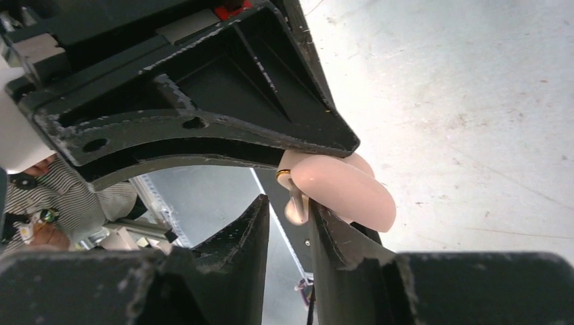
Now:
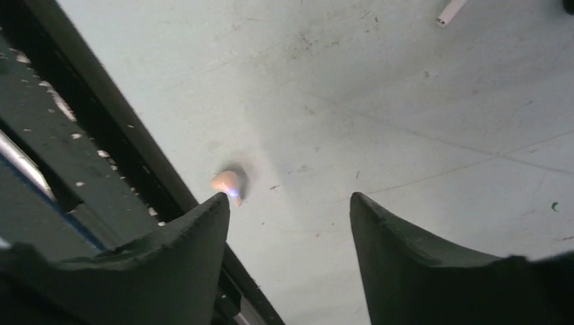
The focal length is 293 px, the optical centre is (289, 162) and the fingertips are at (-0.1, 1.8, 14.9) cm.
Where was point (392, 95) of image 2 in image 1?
[527, 166]
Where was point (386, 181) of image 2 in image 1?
[513, 226]
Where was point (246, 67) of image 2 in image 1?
[418, 127]
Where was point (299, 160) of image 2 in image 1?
[441, 191]
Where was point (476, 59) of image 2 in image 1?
out of view
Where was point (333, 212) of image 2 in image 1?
[461, 236]
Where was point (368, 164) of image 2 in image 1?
[498, 209]
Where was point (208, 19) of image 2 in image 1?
[401, 99]
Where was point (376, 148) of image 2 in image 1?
[507, 199]
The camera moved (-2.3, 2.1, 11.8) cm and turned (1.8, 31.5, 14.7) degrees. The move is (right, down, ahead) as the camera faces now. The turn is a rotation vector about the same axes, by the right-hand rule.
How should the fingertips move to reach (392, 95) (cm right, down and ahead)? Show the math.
Match in image 1: (527, 166)
Lens distortion: small
With the camera's turn undone = (527, 166) rotated by (-1.8, -31.5, -14.7) degrees = (325, 144)
Parallax in x = 325 - 392 = -67 px
Pixels from centre = 325 - 289 = 36 px
Depth = (focal length · move right - pixels from centre · move ahead) / parallax = (293 · (-2.3) - 36 · 11.8) / (-67) = (-673.9 - 424.8) / (-67) = -1098.7 / (-67) = 16.4 cm
Right of the camera = (x - centre x) · depth / focal length = (392 - 289) · 16.4 / 293 = 5.8 cm
Down from the camera = (y - centre y) · depth / focal length = (95 - 162) · 16.4 / 293 = -3.8 cm
Offset = (right, down, depth) - fingertips = (5.8, -3.8, 16.4) - (-0.1, 1.8, 14.9) = (5.9, -5.6, 1.5) cm
If I closed now, would that point be between the fingertips? no
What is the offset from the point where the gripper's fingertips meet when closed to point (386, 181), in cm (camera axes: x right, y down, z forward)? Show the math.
Match in image 1: (513, 226)
Lens distortion: small
With the camera's turn undone = (513, 226) rotated by (-1.8, -31.5, -14.7) degrees = (329, 193)
Parallax in x = 329 - 386 = -57 px
Pixels from centre = 329 - 289 = 40 px
Depth = (focal length · move right - pixels from centre · move ahead) / parallax = (293 · (-2.3) - 40 · 11.8) / (-57) = (-673.9 - 472) / (-57) = -1145.9 / (-57) = 20.1 cm
Right of the camera = (x - centre x) · depth / focal length = (386 - 289) · 20.1 / 293 = 6.7 cm
Down from the camera = (y - centre y) · depth / focal length = (181 - 162) · 20.1 / 293 = 1.3 cm
Offset = (right, down, depth) - fingertips = (6.7, 1.3, 20.1) - (-0.1, 1.8, 14.9) = (6.8, -0.5, 5.2) cm
If I closed now, would that point be between the fingertips? no
